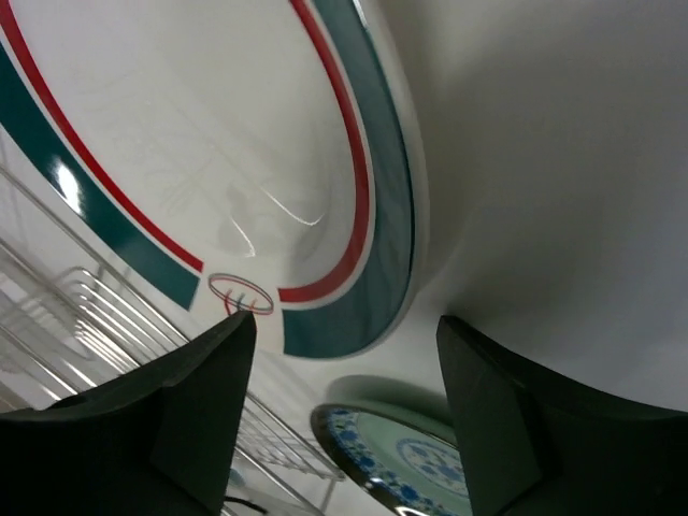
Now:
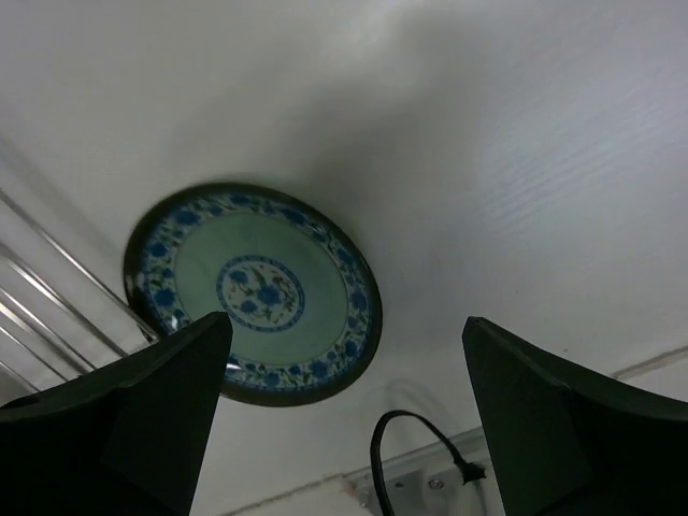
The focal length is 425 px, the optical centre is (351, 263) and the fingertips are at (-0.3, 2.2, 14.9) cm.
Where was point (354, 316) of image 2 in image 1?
out of view
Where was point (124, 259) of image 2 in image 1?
[311, 413]
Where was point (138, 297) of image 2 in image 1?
[325, 432]
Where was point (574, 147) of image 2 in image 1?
out of view
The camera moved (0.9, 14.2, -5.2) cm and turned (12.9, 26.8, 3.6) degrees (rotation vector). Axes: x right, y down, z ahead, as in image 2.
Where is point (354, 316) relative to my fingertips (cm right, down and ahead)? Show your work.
Match in image 1: out of view, so can't triangulate
Depth ~ 24.3 cm
Right of the camera = (x - centre x) * depth / focal length = (354 - 351) * 24.3 / 425 = 0.2 cm
Down from the camera = (y - centre y) * depth / focal length = (316 - 263) * 24.3 / 425 = 3.0 cm
From the fingertips = (right, down, depth) - fingertips = (0.2, 3.0, 24.3) - (-0.3, 2.2, 14.9) = (0.5, 0.8, 9.4) cm
Between the fingers? no
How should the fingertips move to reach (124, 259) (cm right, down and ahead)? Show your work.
Match in image 1: (311, 413)
Lens distortion: small
Without the rotation = (311, 413) rotated by (-12.9, -26.8, -3.6) degrees = (78, 586)
Disparity in y = 586 - 259 = 327 px
Pixels from centre = 586 - 263 = 323 px
Depth = (focal length * move down - pixels from centre * move ahead) / disparity = (425 * 14.2 - 323 * (-5.2)) / 327 = (6035 - (-1679.6)) / 327 = 7714.6 / 327 = 23.6 cm
Right of the camera ~ -12.8 cm
Down from the camera ~ -0.2 cm
From the fingertips = (right, down, depth) - fingertips = (-12.8, -0.2, 23.6) - (-0.3, 2.2, 14.9) = (-12.5, -2.4, 8.7) cm
Between the fingers? no
